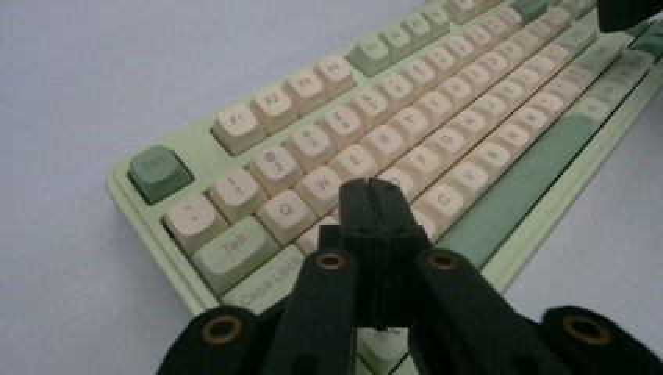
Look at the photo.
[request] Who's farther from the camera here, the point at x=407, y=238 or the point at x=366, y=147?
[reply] The point at x=366, y=147.
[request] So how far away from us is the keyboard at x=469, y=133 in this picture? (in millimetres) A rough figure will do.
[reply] 163 millimeters.
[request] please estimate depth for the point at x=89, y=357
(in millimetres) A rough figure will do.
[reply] 126 millimeters.
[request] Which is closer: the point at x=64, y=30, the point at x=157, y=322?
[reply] The point at x=157, y=322.
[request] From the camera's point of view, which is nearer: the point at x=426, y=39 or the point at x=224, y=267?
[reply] The point at x=224, y=267.
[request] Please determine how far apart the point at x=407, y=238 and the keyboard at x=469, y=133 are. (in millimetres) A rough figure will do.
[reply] 110 millimeters.
